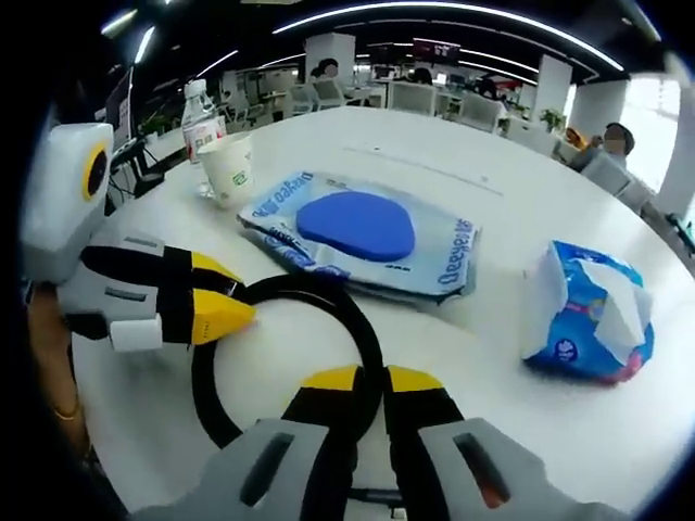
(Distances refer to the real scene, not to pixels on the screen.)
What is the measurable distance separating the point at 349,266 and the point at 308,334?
0.057 meters

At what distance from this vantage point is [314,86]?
103.68 inches

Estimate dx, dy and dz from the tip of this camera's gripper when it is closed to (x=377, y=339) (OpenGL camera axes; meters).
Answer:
(-0.004, 0.009, -0.011)

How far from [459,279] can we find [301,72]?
17.852 feet

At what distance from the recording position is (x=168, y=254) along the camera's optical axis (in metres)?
0.120

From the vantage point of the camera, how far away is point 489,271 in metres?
0.185

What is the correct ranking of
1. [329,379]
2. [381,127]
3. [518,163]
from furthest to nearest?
1. [381,127]
2. [518,163]
3. [329,379]

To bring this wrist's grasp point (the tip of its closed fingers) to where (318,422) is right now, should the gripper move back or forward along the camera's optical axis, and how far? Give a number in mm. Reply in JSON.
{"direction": "back", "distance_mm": 66}

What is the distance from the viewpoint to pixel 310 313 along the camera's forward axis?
0.506 ft

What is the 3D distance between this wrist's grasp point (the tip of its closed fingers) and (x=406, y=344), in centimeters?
1.9

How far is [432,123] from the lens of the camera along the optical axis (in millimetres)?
660

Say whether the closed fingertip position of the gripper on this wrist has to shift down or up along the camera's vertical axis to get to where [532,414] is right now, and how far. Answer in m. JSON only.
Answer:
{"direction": "down", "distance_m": 0.042}

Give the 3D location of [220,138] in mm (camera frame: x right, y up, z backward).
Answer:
(-190, 166, -222)

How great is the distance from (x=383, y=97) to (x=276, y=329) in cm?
394.4

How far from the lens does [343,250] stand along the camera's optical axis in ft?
0.603

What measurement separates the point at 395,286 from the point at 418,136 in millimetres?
487

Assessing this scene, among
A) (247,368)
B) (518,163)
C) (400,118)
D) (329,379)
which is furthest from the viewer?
(400,118)

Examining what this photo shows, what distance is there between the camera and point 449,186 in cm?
29.7

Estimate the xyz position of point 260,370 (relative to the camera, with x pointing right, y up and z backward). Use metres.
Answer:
(-0.066, -0.066, -0.122)

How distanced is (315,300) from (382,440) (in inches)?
4.08

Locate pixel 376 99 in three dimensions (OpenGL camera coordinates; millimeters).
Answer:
(157, 2670, -3006)

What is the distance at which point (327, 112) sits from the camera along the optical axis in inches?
30.46

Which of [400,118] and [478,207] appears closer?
[478,207]

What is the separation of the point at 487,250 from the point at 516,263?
0.034 m

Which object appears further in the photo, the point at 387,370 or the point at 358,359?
the point at 358,359

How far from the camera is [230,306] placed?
0.394 feet

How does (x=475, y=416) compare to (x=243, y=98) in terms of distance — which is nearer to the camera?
(x=475, y=416)
